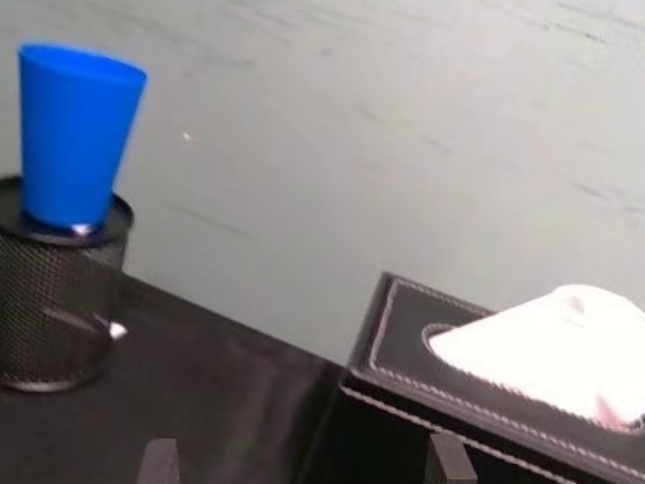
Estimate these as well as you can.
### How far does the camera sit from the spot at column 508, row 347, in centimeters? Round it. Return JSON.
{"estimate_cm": 31}

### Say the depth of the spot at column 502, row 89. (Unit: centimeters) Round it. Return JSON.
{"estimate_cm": 62}

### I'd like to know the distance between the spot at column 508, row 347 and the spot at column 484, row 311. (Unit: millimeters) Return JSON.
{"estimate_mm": 71}

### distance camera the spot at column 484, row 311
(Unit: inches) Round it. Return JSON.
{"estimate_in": 15}

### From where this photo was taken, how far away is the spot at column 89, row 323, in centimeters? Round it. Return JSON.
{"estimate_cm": 33}

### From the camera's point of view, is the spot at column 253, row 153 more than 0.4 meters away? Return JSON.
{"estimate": true}

